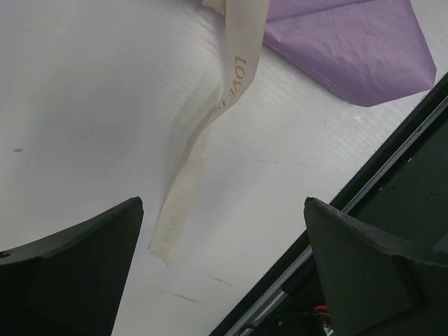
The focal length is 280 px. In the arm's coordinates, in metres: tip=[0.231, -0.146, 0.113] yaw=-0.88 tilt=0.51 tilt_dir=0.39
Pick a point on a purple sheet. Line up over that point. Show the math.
Purple sheet: pixel (362, 48)
Going straight down, the gripper lands at: (205, 149)
Error right in the picture ≈ 0.105 m
Error up in the picture ≈ 0.080 m
Picture right, in the arm's axes = (cos(yaw), sin(yaw)) = (cos(-0.88), sin(-0.88)) = (0.637, -0.771)
Picture up, in the arm's axes = (-sin(yaw), cos(yaw)) = (0.771, 0.637)
Move = error right * picture right + error up * picture up = 0.105 * (0.637, -0.771) + 0.080 * (0.771, 0.637) = (0.129, -0.030) m
Goal = tip + move = (0.231, -0.146) + (0.129, -0.030) = (0.360, -0.176) m
Distance to move = sqrt(0.129^2 + (-0.030)^2) = 0.132 m
Already lined up (within 0.02 m)? 0.132 >= 0.02, so no
